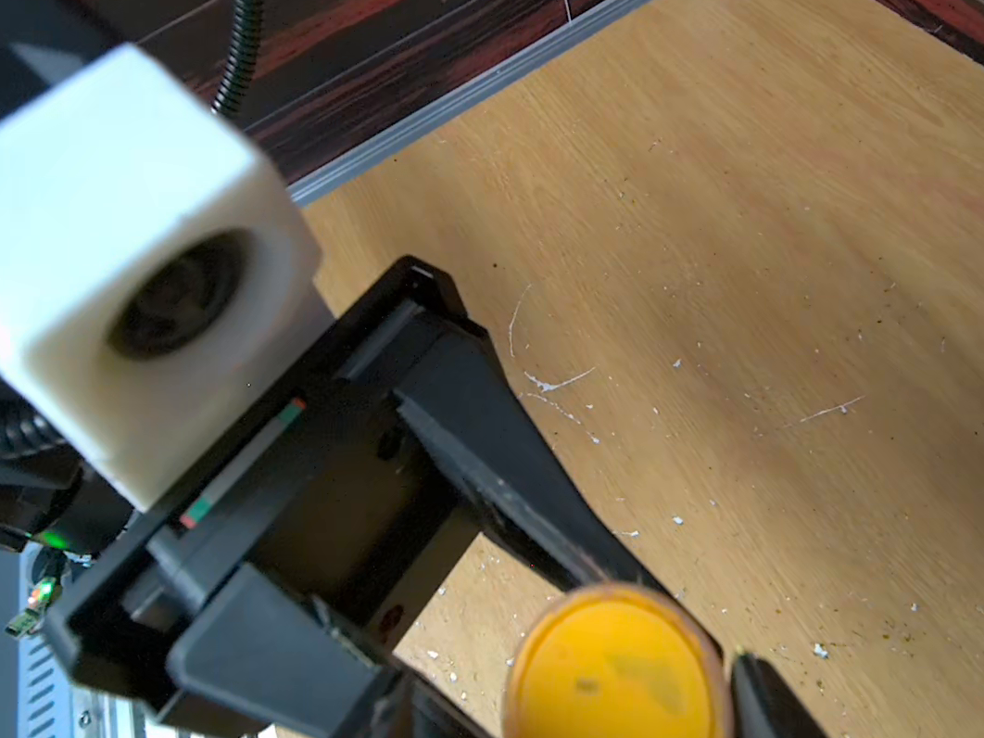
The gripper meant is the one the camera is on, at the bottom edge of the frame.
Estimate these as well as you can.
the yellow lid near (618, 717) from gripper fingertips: 10 millimetres
